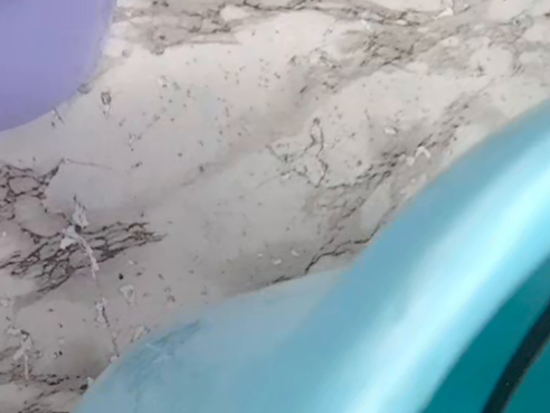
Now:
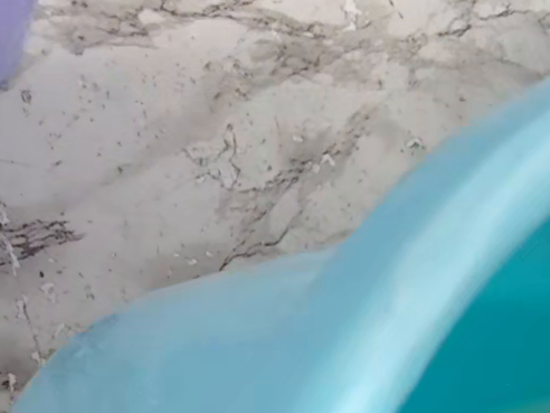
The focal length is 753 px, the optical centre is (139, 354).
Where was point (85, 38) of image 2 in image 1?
[166, 38]
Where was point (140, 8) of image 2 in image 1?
[222, 4]
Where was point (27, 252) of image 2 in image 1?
[106, 254]
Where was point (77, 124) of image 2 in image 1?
[157, 124]
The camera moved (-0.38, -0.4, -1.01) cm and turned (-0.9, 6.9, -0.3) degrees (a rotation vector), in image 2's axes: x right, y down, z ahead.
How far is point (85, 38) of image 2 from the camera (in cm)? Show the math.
Same point in image 1: (166, 38)
Lens distortion: small, but non-square pixels can throw off triangulation
Estimated depth ≈ 38.8 cm
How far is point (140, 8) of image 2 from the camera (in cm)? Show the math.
Same point in image 1: (222, 4)
Lens distortion: small, but non-square pixels can throw off triangulation
Estimated depth ≈ 40.5 cm
